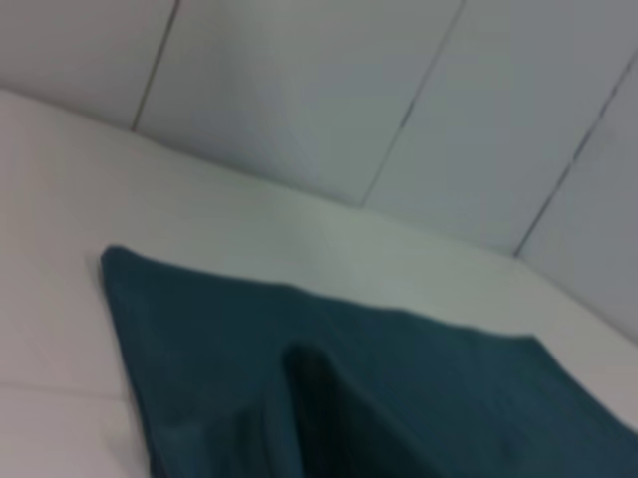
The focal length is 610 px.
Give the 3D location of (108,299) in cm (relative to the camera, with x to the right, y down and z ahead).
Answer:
(-14.5, 4.0, 43.3)

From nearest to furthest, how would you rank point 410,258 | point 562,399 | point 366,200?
point 562,399
point 410,258
point 366,200

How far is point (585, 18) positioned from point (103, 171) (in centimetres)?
83.9

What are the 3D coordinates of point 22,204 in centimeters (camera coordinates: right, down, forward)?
(-24.2, -3.2, 51.1)

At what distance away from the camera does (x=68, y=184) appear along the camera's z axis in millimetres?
589

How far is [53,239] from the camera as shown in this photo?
1.575 feet

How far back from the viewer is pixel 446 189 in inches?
43.23

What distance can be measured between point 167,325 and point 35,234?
138 millimetres

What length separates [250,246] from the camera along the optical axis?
649mm

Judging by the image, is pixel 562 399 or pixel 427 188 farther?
pixel 427 188

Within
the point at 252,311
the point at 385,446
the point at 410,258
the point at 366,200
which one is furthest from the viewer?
the point at 366,200

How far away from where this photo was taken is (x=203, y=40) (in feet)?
2.794

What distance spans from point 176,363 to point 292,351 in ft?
0.295

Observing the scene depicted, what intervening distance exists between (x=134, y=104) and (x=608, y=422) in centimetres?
70.5

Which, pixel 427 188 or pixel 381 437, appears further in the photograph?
pixel 427 188

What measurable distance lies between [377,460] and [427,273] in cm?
53.1

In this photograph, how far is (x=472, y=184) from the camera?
1.114 metres

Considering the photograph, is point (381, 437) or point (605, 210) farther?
point (605, 210)

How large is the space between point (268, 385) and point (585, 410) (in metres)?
0.372

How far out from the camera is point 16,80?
792 millimetres

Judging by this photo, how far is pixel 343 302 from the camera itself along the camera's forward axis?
1.992 feet

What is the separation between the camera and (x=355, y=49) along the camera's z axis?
927mm

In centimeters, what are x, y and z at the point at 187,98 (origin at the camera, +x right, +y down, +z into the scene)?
(-18.0, -20.9, 87.7)
